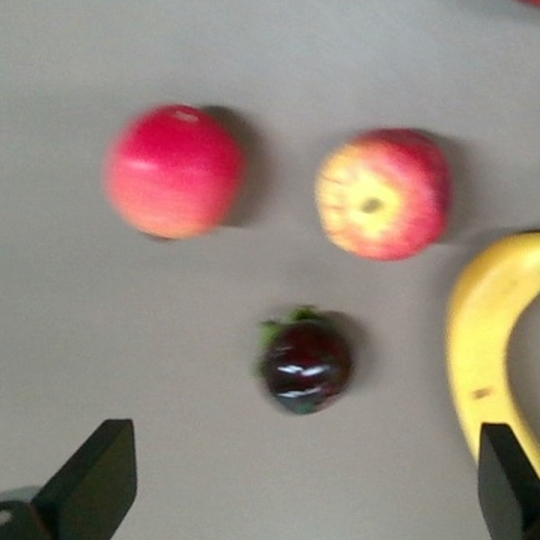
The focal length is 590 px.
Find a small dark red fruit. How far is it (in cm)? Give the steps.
Position in the image: (306, 366)
Edges: (261, 381), (346, 338)
Size in the image = sqrt((346 - 261)**2 + (381 - 338)**2) = 95 px
Real size ~ 5.9 cm
Depth = focal length * real size / size in the image = 590 * 5.9 / 95 = 36.6 cm
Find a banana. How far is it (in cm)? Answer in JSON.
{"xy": [497, 348], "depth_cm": 32.3}
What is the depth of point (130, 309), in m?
0.445
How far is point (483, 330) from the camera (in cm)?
32.0
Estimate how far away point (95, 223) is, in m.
0.433
